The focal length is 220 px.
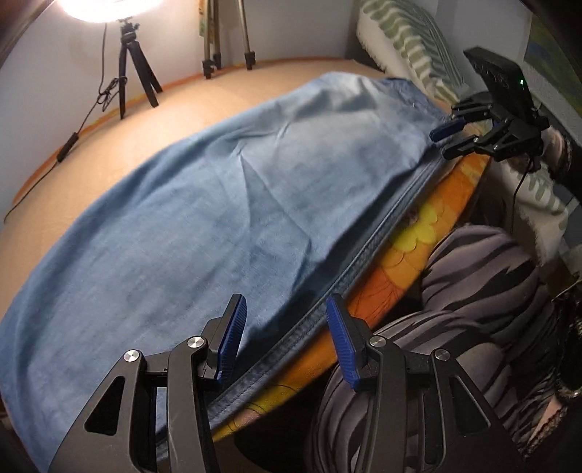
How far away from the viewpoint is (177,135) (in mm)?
244

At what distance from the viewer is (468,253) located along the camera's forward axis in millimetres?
120

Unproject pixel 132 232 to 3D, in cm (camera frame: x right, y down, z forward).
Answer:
(-13.2, -0.7, 15.8)

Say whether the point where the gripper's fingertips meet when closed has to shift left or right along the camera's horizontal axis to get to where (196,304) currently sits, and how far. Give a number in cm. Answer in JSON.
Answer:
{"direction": "left", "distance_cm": 5.8}

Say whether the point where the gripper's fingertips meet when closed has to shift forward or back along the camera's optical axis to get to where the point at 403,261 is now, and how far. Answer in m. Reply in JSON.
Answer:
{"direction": "forward", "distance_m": 0.034}

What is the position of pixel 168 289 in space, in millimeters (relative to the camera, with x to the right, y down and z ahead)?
(-82, 33, 136)

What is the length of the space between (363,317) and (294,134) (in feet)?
0.648

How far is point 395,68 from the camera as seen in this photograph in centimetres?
50.3

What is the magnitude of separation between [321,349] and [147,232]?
0.158 metres

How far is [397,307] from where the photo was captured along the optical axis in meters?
0.149

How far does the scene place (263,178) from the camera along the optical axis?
19.0 centimetres

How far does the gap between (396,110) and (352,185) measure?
20.5 cm

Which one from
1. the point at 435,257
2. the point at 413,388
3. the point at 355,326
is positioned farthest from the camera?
the point at 435,257

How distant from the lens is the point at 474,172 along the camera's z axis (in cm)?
24.9

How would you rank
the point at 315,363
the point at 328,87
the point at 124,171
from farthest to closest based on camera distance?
the point at 328,87
the point at 124,171
the point at 315,363

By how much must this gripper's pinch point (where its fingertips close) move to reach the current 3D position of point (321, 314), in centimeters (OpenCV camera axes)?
(2.1, 1.2, 0.4)

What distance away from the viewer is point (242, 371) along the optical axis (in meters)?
0.116

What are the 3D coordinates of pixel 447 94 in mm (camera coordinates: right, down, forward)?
(464, -426, 421)

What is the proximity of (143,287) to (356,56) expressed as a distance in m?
0.910

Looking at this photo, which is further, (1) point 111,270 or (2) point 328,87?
(2) point 328,87

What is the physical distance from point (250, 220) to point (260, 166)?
6.1 cm

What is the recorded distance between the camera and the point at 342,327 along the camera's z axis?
0.291 feet

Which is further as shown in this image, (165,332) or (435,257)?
(435,257)

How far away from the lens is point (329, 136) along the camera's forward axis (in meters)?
0.233

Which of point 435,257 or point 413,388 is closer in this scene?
point 413,388

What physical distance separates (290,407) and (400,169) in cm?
23.9

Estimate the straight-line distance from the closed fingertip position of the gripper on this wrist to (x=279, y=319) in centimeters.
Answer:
1.3
